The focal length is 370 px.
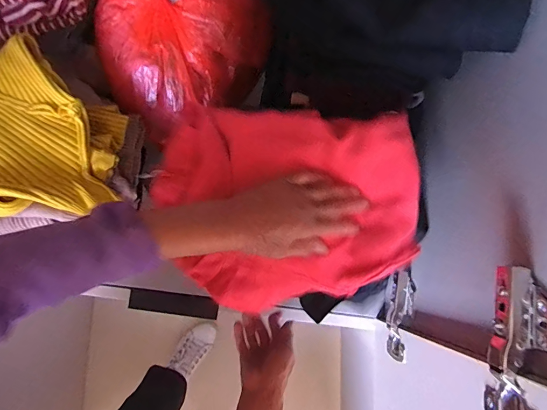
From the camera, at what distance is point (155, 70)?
52.1cm

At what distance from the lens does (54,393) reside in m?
1.049

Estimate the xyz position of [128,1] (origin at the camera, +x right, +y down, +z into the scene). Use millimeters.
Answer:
(-198, -277, 505)

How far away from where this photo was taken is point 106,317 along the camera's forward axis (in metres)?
1.121

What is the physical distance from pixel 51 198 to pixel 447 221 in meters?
0.480

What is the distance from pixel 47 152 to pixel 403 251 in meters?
0.436

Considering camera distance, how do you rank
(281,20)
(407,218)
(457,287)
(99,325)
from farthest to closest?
1. (99,325)
2. (281,20)
3. (457,287)
4. (407,218)

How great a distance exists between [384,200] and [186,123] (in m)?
0.237

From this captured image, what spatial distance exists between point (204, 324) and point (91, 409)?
1.295 ft

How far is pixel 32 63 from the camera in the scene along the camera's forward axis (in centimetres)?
43.9

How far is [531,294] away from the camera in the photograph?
27.2cm

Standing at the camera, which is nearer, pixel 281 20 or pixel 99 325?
pixel 281 20

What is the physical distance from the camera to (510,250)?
30.5 centimetres

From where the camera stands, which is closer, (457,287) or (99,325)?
(457,287)

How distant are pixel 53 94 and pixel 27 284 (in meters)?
0.270

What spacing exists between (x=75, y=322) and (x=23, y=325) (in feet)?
0.423

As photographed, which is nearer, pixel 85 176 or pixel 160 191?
pixel 160 191

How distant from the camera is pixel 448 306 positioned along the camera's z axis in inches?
17.47

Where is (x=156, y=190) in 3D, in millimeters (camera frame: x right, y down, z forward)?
(-134, -16, 425)

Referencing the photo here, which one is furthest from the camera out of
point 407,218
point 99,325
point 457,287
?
point 99,325

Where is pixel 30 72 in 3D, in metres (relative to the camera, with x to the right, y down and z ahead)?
(-0.289, -0.157, 0.441)

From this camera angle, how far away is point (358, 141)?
1.297ft

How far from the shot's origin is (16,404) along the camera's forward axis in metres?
1.003
